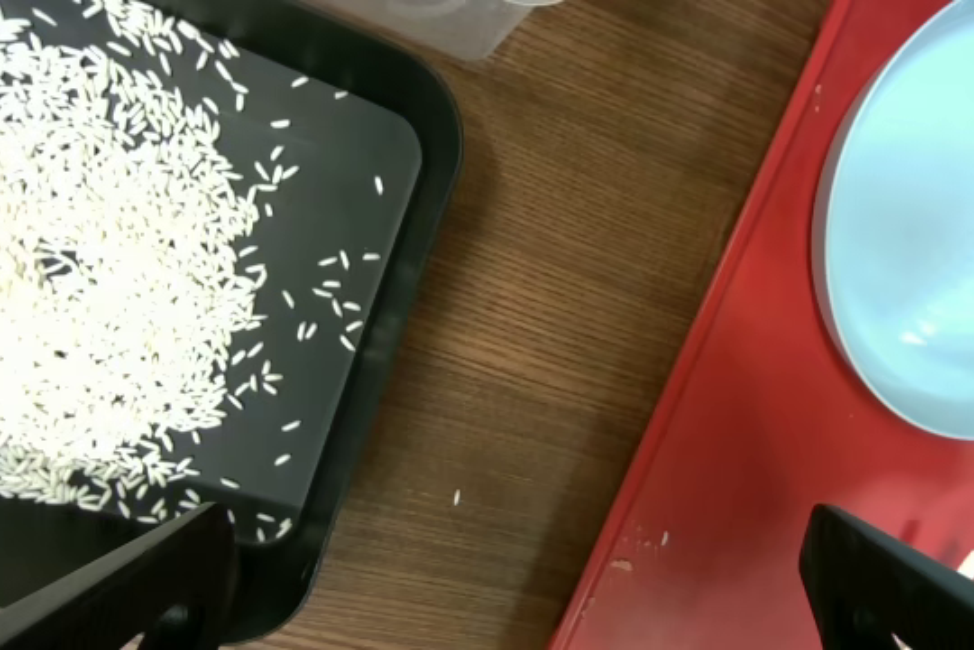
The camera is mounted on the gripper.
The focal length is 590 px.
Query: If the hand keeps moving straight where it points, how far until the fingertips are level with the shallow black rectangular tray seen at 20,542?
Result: About 6.6 cm
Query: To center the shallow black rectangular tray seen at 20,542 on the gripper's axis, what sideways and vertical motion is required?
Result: Left 16.2 cm / down 7.2 cm
